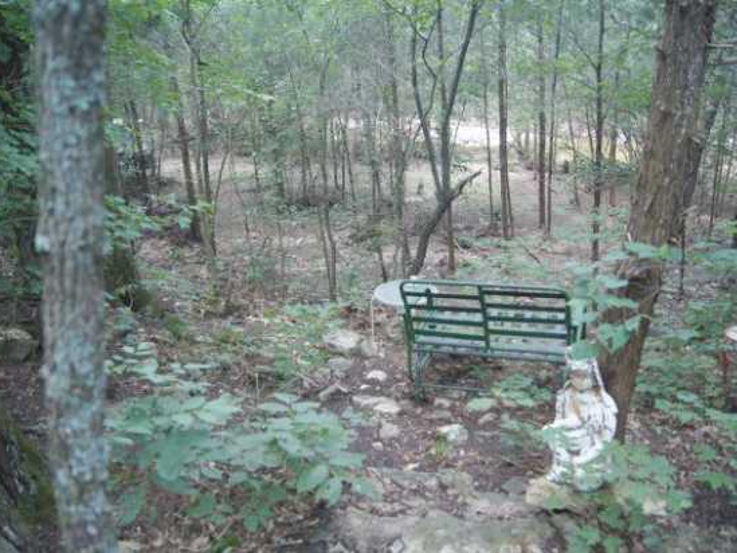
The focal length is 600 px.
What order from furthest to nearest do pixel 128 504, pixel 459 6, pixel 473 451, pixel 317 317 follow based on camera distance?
1. pixel 459 6
2. pixel 317 317
3. pixel 473 451
4. pixel 128 504

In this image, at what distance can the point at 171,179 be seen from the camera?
19.6 m

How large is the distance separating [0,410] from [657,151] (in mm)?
3759

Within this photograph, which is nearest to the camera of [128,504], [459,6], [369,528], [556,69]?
[128,504]

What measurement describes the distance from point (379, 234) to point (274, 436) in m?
9.97

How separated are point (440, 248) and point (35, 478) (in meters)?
13.8

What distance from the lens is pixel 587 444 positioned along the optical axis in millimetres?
3371

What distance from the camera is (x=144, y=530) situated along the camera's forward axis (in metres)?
3.10

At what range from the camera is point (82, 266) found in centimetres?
166

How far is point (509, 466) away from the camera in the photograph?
3963 millimetres

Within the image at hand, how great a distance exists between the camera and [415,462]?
4057 mm

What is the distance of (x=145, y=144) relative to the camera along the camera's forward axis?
66.3 feet

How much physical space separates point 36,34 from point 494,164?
27.9 m

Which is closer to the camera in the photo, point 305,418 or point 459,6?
point 305,418

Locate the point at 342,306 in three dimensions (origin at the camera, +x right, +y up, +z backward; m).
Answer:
(-0.34, -0.40, -7.96)

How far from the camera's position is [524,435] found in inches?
162

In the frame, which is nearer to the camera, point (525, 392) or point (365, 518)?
point (365, 518)

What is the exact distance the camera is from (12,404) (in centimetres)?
417

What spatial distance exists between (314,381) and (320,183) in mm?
15906

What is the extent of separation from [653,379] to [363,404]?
2.48m

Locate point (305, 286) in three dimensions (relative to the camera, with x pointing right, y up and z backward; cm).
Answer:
(-125, -20, -1194)

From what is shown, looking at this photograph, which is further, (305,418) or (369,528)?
(369,528)

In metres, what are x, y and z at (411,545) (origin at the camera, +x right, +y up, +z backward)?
(0.21, -1.34, -2.97)
